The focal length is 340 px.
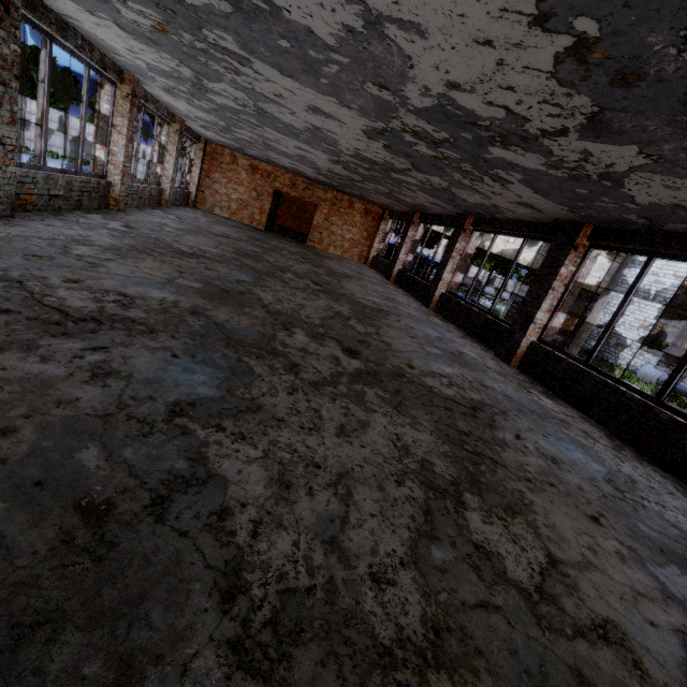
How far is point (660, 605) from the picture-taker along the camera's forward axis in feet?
7.58

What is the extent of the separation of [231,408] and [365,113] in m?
4.74

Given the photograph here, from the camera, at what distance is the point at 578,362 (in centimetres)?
652

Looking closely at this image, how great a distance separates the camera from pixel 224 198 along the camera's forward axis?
58.9 ft

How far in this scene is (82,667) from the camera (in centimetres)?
114

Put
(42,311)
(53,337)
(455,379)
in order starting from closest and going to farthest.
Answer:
(53,337) → (42,311) → (455,379)

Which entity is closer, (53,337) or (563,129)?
(53,337)

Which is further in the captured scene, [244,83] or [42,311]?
[244,83]

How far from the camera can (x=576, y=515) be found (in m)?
2.98

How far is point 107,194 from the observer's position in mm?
8844

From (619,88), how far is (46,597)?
4493mm

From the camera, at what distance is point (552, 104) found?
10.3 ft

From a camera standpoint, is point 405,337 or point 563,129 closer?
point 563,129

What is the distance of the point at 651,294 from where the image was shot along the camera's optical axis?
23.6 meters

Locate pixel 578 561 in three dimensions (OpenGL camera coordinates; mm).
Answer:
(1666, -1551, -2439)

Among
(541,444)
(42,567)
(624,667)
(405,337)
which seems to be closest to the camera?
(42,567)

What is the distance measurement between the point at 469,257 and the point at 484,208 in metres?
2.49

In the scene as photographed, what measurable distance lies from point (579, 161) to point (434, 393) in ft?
10.8

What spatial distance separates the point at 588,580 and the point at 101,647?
109 inches

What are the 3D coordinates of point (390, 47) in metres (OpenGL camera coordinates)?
(0.43, 2.72, -3.15)

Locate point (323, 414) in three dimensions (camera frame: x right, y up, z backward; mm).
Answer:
(-181, -650, -3129)

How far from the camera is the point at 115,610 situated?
1.31 m

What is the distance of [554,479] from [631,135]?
3.34 metres
